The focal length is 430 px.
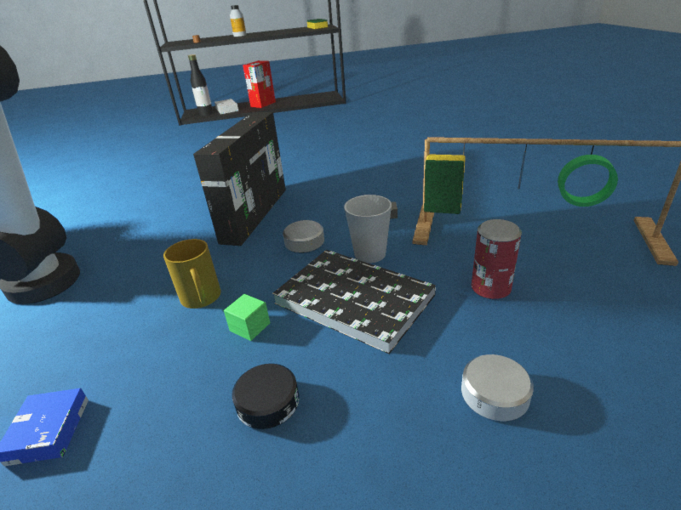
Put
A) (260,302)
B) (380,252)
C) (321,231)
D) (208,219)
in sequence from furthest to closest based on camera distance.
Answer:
(208,219), (321,231), (380,252), (260,302)

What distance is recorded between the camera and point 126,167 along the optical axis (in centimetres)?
139.5

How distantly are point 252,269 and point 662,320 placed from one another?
0.697 meters

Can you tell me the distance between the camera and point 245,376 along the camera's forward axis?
580 millimetres

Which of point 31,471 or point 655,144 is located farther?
point 655,144

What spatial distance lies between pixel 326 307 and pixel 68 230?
749 mm

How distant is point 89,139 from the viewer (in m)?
1.694

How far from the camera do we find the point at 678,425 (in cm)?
51.0

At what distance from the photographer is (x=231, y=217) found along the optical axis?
2.927 ft

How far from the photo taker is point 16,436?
0.537m

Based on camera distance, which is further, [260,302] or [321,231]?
[321,231]

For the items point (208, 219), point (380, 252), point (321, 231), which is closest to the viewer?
point (380, 252)

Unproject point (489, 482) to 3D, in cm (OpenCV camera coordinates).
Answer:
(16.4, 25.0, 47.2)

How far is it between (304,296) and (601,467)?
1.525ft

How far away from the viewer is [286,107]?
1.813 meters

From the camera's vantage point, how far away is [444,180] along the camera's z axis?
2.744ft

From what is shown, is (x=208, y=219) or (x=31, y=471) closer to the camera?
(x=31, y=471)

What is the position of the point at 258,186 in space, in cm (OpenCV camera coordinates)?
(-18.9, -15.8, 98.9)

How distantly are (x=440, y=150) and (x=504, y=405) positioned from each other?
94.0 centimetres

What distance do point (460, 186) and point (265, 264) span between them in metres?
0.414

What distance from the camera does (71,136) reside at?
1.755 meters

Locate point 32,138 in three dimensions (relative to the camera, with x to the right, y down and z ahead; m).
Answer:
(-1.274, -0.485, 1.779)

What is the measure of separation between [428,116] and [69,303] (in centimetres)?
131.2
